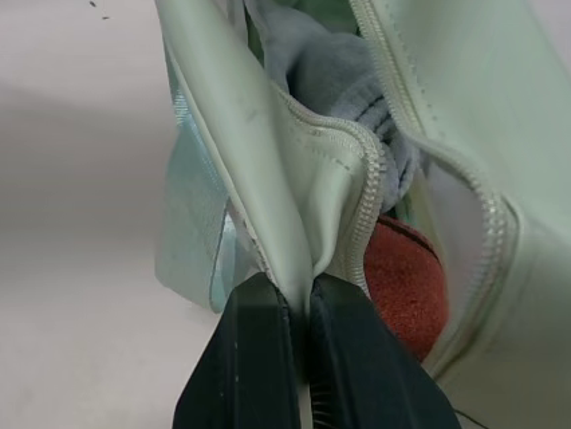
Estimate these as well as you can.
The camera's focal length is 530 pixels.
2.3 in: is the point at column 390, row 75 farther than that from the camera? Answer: Yes.
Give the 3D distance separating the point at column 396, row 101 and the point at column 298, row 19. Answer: 78 mm.
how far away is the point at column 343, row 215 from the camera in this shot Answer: 101 mm.
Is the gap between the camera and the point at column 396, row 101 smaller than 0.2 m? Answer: Yes.
